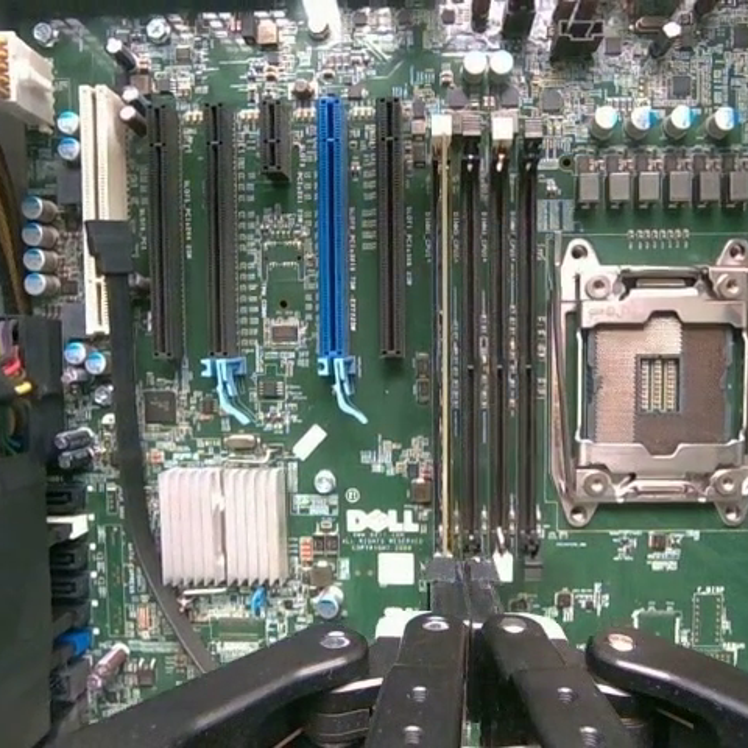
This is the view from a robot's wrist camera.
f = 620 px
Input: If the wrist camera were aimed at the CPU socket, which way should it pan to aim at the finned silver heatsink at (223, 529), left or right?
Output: Left.
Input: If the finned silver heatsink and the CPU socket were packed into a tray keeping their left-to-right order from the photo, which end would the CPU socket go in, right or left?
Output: Right.
